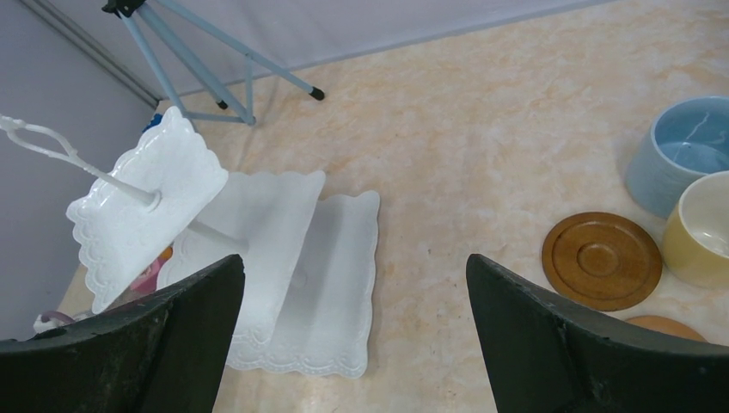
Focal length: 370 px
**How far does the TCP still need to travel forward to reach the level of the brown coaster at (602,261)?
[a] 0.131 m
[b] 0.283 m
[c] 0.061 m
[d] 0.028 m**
a

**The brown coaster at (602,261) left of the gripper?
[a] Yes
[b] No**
b

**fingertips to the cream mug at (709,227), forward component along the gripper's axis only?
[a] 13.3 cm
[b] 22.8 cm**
a

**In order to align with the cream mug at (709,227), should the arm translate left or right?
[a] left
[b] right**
b

